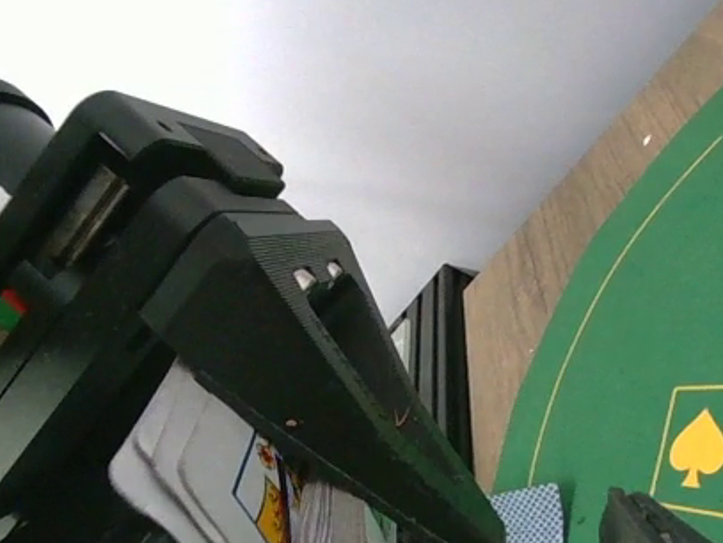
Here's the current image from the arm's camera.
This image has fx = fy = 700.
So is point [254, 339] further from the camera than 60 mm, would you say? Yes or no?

Yes.

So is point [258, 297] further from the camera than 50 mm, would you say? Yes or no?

Yes.

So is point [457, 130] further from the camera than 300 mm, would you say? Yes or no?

Yes.

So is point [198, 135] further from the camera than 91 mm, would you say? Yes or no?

Yes.

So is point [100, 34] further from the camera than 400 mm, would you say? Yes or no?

Yes.

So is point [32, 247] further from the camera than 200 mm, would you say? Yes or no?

No.

